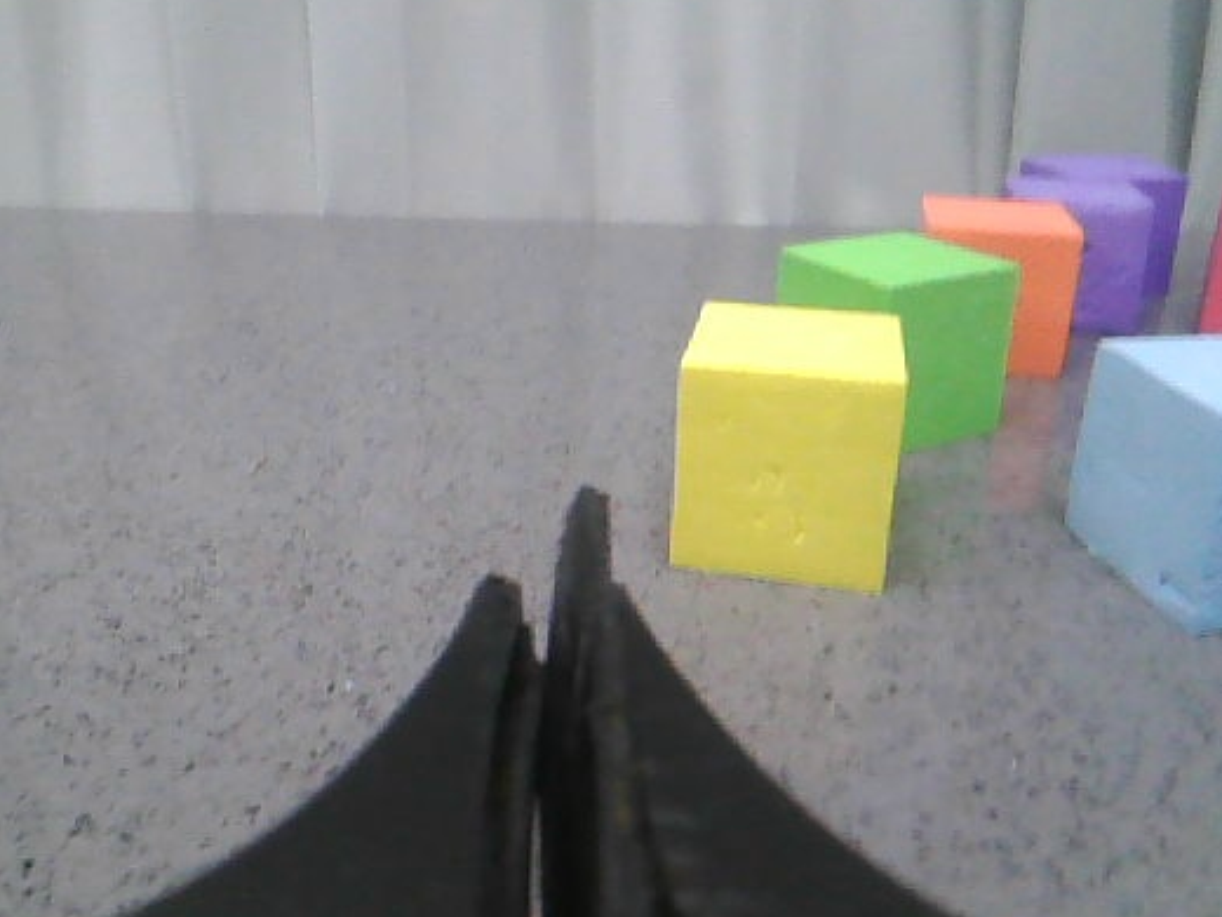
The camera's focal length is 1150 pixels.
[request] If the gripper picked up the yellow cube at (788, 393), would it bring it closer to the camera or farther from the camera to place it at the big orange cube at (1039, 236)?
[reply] farther
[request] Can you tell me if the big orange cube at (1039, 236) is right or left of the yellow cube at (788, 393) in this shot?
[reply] right
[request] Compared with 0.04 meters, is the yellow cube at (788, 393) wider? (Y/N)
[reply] Y.
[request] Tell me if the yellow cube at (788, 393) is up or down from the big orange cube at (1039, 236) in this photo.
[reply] down
